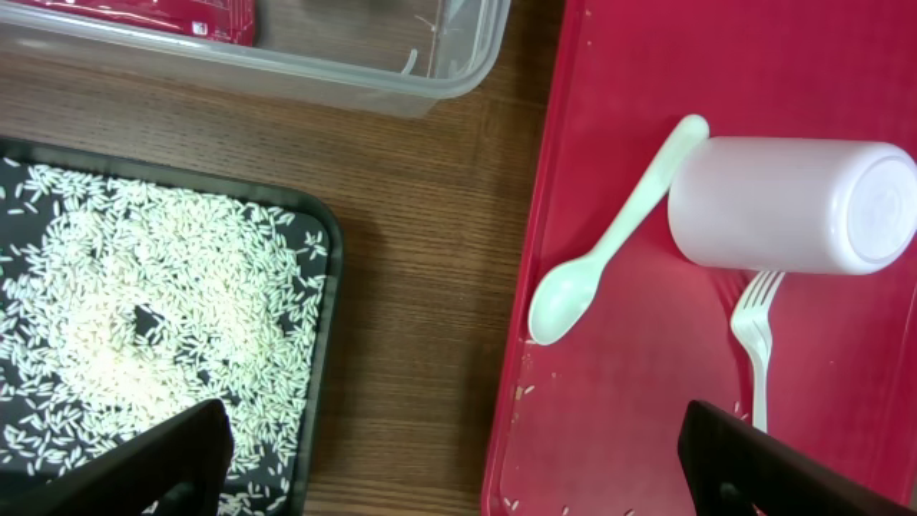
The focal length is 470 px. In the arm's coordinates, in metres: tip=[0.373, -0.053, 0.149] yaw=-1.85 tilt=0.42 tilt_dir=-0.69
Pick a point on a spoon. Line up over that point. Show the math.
Spoon: pixel (565, 293)
Going straight down, the gripper lands at: (405, 300)
Offset right in the image ≈ 0.088 m
Offset up in the image ≈ 0.004 m
Image right, in the arm's axes = (cos(yaw), sin(yaw)) = (cos(-1.85), sin(-1.85)) = (-0.276, -0.961)
Image up, in the arm's axes = (-sin(yaw), cos(yaw)) = (0.961, -0.276)
Move = offset right · image right + offset up · image up = 0.088 · (-0.276, -0.961) + 0.004 · (0.961, -0.276) = (-0.020, -0.086) m
New position = tip + move = (0.373, -0.053) + (-0.020, -0.086) = (0.353, -0.139) m
Distance to move = √((-0.020)² + (-0.086)²) = 0.088 m
Already lined up (within 0.02 m)? 0.088 ≥ 0.02, so no
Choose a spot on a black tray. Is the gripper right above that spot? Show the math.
Black tray: pixel (23, 151)
Going straight down, the gripper lands at: (405, 300)
Offset right in the image ≈ -0.174 m
Offset up in the image ≈ 0.073 m
Image right, in the arm's axes = (cos(yaw), sin(yaw)) = (cos(-1.85), sin(-1.85)) = (-0.276, -0.961)
Image up, in the arm's axes = (-sin(yaw), cos(yaw)) = (0.961, -0.276)
Move = offset right · image right + offset up · image up = -0.174 · (-0.276, -0.961) + 0.073 · (0.961, -0.276) = (0.118, 0.147) m
New position = tip + move = (0.373, -0.053) + (0.118, 0.147) = (0.491, 0.094) m
Distance to move = √(0.118² + 0.147²) = 0.189 m
Lined up (within 0.02 m)? 0.189 ≥ 0.02, so no
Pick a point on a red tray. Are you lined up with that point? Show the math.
Red tray: pixel (784, 66)
Going straight down, the gripper lands at: (405, 300)
Offset right in the image ≈ 0.228 m
Offset up in the image ≈ 0.140 m
Image right, in the arm's axes = (cos(yaw), sin(yaw)) = (cos(-1.85), sin(-1.85)) = (-0.276, -0.961)
Image up, in the arm's axes = (-sin(yaw), cos(yaw)) = (0.961, -0.276)
Move = offset right · image right + offset up · image up = 0.228 · (-0.276, -0.961) + 0.140 · (0.961, -0.276) = (0.072, -0.258) m
New position = tip + move = (0.373, -0.053) + (0.072, -0.258) = (0.445, -0.311) m
Distance to move = √(0.072² + (-0.258)²) = 0.268 m
Lined up (within 0.02 m)? 0.268 ≥ 0.02, so no
